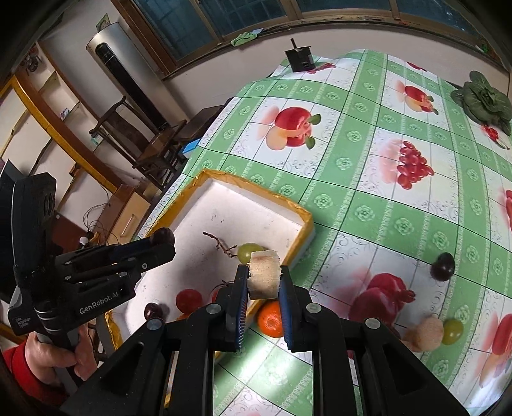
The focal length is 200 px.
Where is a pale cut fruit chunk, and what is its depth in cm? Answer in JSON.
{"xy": [264, 280], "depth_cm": 10.7}
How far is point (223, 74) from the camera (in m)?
1.23
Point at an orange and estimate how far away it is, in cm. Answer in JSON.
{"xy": [269, 316], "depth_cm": 15.6}
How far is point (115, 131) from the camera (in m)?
1.13
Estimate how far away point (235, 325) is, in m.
0.07
